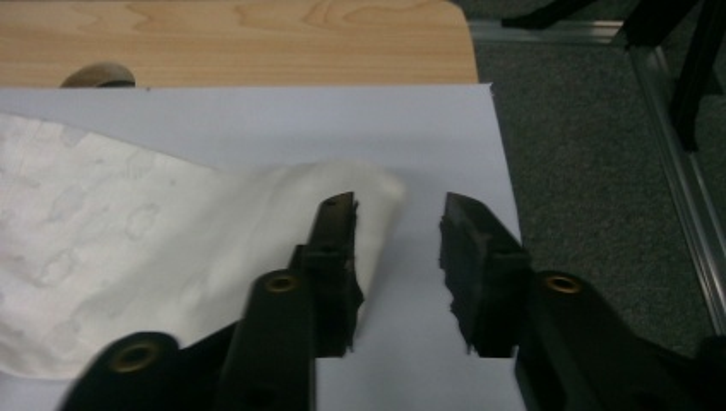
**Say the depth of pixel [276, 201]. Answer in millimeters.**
Pixel [276, 201] lies at roughly 186 mm from the camera.

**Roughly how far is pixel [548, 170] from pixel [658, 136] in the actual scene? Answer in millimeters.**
Taking depth into account, pixel [548, 170] and pixel [658, 136] are 354 mm apart.

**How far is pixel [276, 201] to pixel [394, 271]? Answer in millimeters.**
The actual distance between pixel [276, 201] and pixel [394, 271] is close to 68 mm.

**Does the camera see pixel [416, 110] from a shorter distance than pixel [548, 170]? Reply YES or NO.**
YES.

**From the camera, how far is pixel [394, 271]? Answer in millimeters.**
The camera is separated from pixel [394, 271] by 173 mm.

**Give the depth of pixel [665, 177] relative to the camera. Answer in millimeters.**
Measured from the camera, pixel [665, 177] is 1023 mm away.

